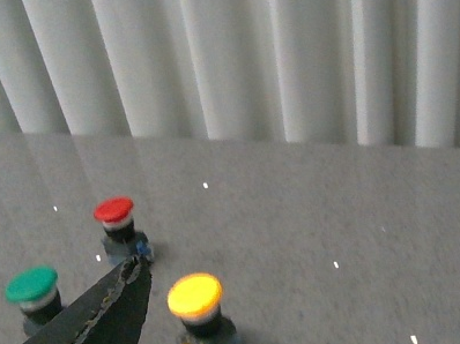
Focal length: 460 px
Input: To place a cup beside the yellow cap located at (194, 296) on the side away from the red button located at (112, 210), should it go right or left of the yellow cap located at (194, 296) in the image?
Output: right
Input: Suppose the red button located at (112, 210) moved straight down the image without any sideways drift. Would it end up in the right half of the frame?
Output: no
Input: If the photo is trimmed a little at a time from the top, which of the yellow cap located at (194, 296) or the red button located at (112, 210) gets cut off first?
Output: the red button
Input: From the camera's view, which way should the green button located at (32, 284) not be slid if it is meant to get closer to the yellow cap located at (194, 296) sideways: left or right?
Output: left
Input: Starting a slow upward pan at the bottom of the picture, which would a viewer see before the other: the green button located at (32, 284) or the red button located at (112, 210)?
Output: the green button
